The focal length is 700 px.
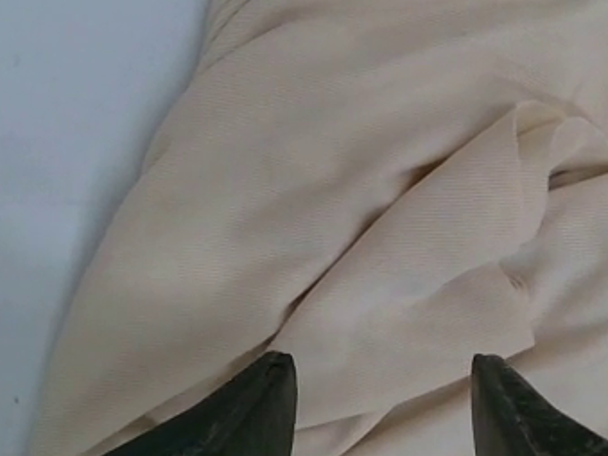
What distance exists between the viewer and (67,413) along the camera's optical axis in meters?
0.220

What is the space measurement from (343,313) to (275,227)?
34mm

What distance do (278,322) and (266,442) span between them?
0.324 feet

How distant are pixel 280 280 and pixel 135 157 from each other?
5.4cm

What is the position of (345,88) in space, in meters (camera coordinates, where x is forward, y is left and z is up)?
(0.204, -0.012, 0.039)

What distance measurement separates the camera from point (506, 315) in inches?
8.31

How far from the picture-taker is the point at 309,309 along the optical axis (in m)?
0.214

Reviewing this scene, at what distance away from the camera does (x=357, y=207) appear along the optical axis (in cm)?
20.8

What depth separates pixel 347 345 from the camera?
218 mm

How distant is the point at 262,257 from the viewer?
0.695 feet

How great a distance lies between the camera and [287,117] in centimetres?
20.5

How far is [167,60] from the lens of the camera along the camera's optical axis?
0.209 m

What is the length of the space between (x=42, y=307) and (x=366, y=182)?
10.2 cm

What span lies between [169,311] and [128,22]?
0.268 feet

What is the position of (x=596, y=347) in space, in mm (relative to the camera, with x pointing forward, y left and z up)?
(221, -97, -39)

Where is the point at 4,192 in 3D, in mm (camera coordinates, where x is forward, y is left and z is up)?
(213, 83, 9)

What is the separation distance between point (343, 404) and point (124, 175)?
96mm

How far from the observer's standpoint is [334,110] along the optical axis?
20.5 centimetres
